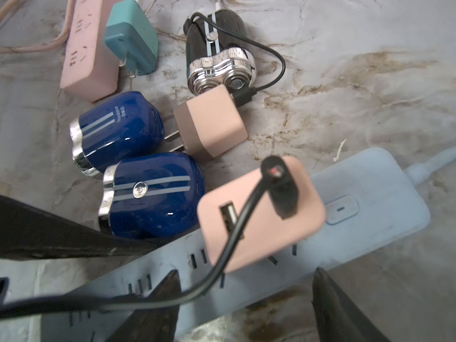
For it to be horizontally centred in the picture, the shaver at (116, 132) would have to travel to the right.
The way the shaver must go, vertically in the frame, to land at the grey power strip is down.
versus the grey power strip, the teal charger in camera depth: farther
